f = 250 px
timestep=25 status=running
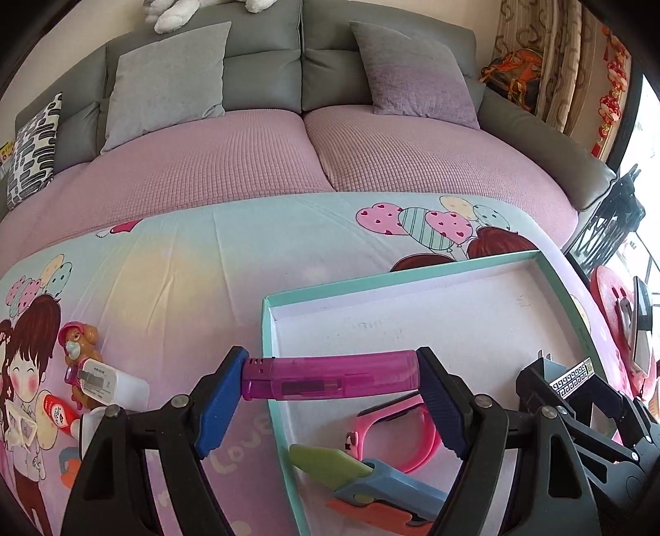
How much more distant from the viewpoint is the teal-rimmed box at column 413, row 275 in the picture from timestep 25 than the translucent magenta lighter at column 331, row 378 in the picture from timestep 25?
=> 8.6 cm
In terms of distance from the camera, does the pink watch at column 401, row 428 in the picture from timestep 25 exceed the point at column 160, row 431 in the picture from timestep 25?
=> yes
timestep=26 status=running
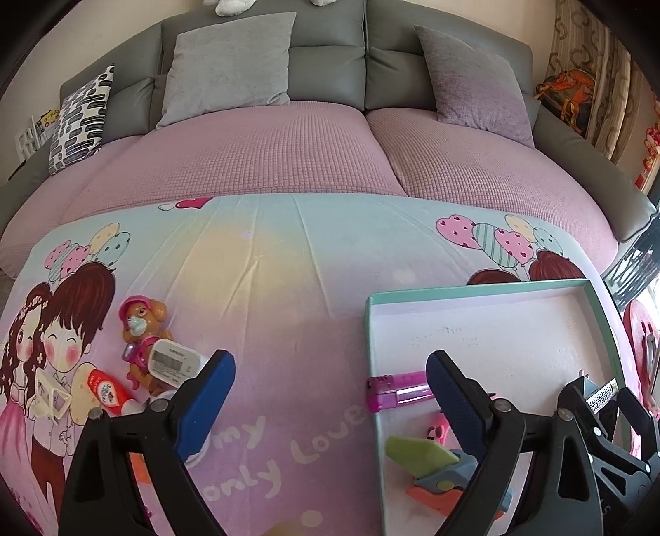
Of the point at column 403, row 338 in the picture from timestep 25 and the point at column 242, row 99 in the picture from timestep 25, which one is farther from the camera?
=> the point at column 242, row 99 in the picture from timestep 25
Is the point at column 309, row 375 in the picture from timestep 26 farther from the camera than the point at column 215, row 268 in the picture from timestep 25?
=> no
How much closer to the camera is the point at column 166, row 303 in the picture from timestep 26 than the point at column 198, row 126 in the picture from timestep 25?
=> 27.8 cm
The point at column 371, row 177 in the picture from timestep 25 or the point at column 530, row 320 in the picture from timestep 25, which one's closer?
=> the point at column 530, row 320 in the picture from timestep 25
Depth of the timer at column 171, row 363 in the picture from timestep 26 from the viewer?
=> 13.3 cm
